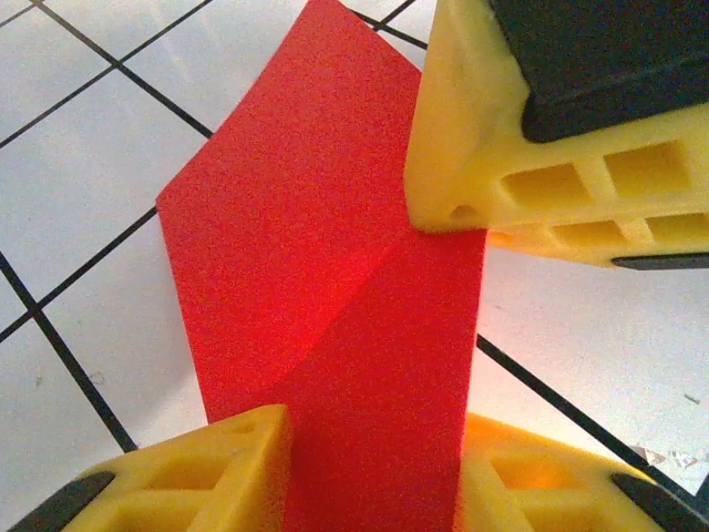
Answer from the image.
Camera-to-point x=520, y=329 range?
around 5.5 in

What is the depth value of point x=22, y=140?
around 8.5 in

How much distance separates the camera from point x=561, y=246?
around 3.0 in

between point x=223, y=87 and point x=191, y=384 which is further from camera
point x=223, y=87

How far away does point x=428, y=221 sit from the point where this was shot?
around 3.0 in

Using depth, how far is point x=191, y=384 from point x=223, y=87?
around 5.6 in

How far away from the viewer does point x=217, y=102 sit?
around 8.2 in

